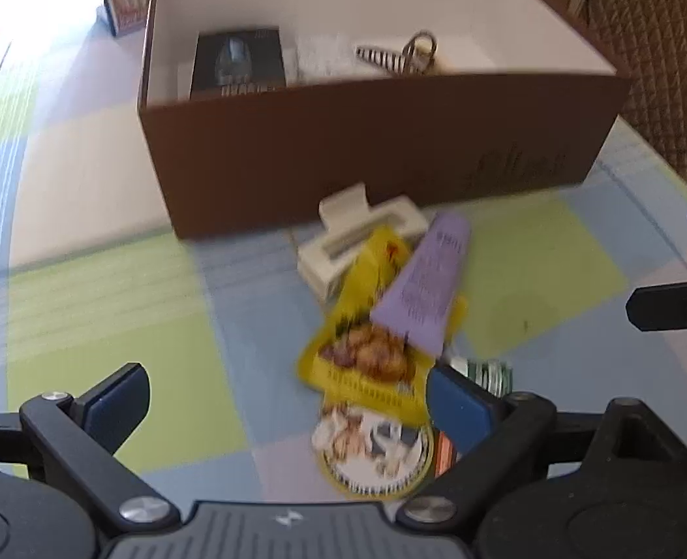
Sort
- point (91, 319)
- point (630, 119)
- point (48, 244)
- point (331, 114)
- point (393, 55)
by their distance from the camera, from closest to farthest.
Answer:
point (331, 114), point (91, 319), point (48, 244), point (393, 55), point (630, 119)

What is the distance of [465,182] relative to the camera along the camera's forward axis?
0.352 metres

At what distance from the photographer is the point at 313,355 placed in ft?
0.922

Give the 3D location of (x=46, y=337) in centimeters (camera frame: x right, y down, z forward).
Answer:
(-20.1, 4.2, 28.7)

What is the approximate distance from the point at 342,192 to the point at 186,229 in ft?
0.365

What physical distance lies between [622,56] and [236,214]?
0.886 metres

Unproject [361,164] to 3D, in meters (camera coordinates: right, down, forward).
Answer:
(0.012, -0.074, 0.310)

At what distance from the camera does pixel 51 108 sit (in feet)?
1.382

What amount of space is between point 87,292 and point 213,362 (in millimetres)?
110

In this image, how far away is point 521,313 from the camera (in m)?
0.319

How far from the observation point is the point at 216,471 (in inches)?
9.86

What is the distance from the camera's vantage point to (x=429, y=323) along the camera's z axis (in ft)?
0.902

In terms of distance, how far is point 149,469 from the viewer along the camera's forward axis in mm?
246

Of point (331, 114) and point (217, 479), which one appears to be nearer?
point (217, 479)

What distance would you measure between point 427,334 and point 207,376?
0.132m

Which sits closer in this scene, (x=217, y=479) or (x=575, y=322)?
(x=217, y=479)

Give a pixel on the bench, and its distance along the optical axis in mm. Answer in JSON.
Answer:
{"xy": [51, 241], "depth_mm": 331}

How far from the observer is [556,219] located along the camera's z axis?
368 millimetres
